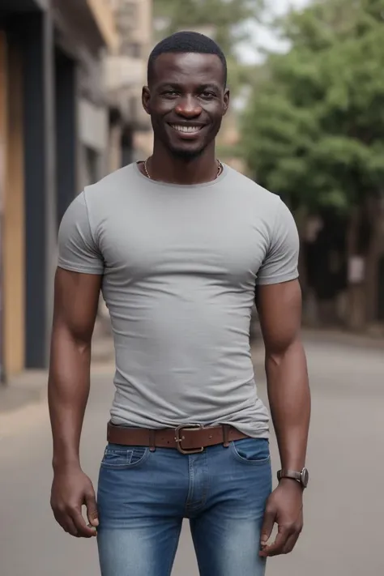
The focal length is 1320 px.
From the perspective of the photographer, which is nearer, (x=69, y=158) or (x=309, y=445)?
(x=309, y=445)

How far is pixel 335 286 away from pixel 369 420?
30189mm

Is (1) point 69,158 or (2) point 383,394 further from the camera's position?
(1) point 69,158

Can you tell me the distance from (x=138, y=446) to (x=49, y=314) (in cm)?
1399

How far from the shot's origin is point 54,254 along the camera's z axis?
1805cm

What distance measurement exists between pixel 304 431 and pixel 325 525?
394 cm

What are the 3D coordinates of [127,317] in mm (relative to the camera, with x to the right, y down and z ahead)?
(-150, 68, 3061)

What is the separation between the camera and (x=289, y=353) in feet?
10.4

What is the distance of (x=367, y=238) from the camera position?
119 ft

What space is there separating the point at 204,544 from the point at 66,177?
18529mm

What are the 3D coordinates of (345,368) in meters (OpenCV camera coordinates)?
(2.30, 1.20, 19.75)

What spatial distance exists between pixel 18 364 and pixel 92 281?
44.3ft

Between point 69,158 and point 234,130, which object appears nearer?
point 69,158

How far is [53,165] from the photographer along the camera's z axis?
17.2 metres

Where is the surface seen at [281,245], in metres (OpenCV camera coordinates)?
(0.21, -0.10, 3.12)

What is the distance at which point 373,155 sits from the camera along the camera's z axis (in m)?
31.8

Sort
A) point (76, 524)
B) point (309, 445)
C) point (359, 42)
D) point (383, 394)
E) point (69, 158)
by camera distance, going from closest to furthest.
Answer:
1. point (76, 524)
2. point (309, 445)
3. point (383, 394)
4. point (69, 158)
5. point (359, 42)

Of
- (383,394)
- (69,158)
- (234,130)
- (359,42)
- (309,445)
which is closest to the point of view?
(309,445)

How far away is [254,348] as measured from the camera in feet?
73.5

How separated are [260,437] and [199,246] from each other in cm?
48

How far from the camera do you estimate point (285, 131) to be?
33562 mm

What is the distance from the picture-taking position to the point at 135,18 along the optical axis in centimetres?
2872

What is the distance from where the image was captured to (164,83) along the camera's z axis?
3.07 m
